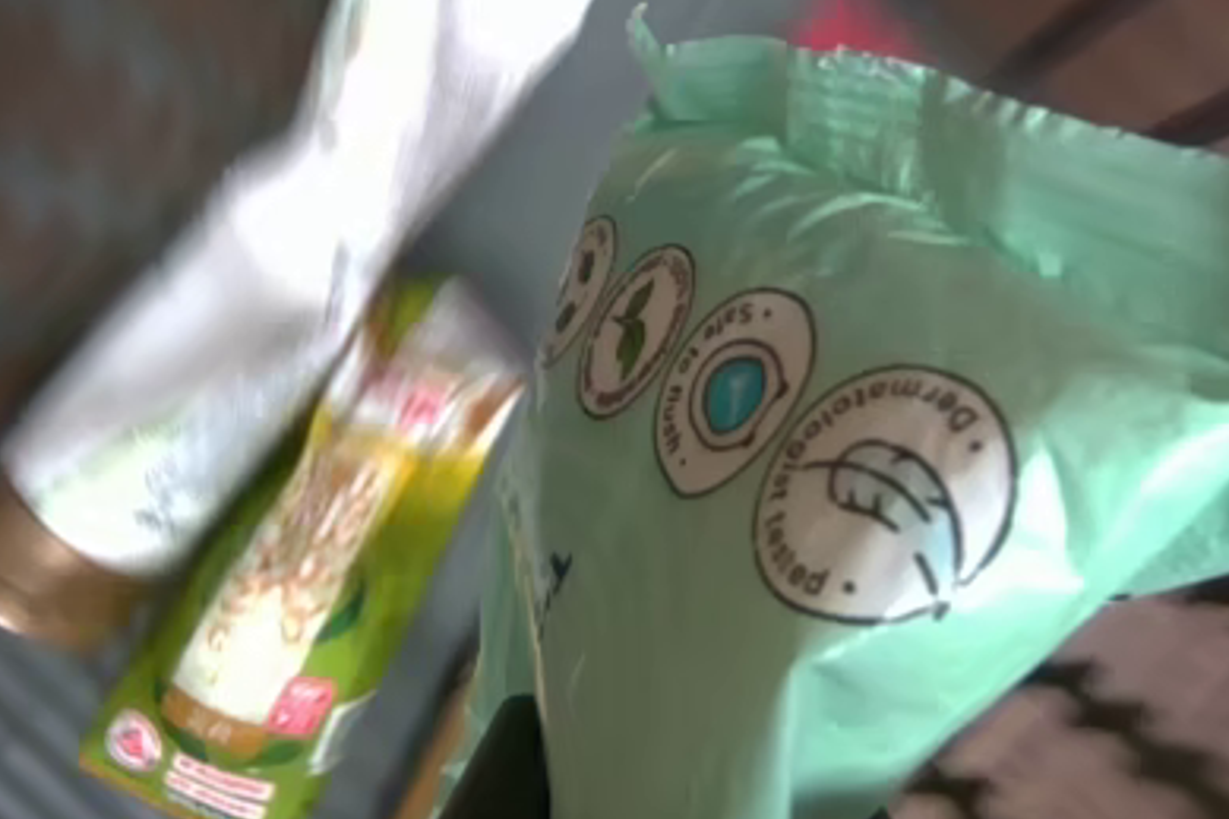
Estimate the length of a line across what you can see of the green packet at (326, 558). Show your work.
True size ≈ 5.3 cm
Endpoints: (237, 506), (415, 610)
Size in the image = √((415 − 237)² + (610 − 506)²) = 206 px
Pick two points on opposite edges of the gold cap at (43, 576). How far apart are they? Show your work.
True size ≈ 2.4 cm
Endpoints: (9, 628), (66, 544)
Size in the image = √((66 − 9)² + (628 − 544)²) = 102 px
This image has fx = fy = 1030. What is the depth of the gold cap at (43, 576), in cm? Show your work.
Depth = focal length × true size ÷ size in the image = 1030 × 2.4 ÷ 102 = 24.2 cm
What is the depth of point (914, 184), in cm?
7.8
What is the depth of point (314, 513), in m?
0.24
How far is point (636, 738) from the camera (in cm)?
6.4
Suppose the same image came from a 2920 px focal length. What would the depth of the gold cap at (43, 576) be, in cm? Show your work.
Depth = focal length × true size ÷ size in the image = 2920 × 2.4 ÷ 102 = 68.7 cm
